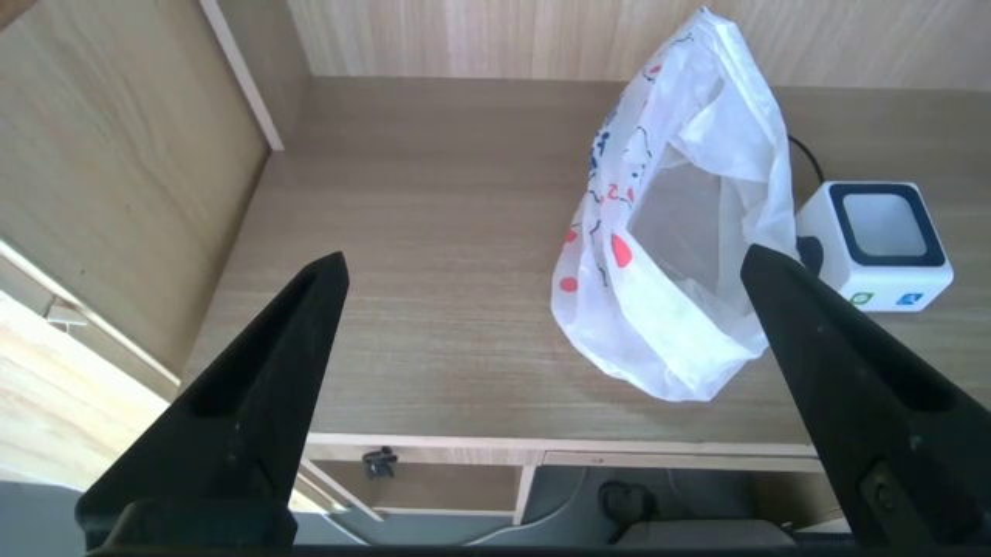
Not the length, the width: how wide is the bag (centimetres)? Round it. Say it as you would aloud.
Twenty centimetres
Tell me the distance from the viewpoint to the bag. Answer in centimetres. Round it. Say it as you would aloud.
Fifty-three centimetres
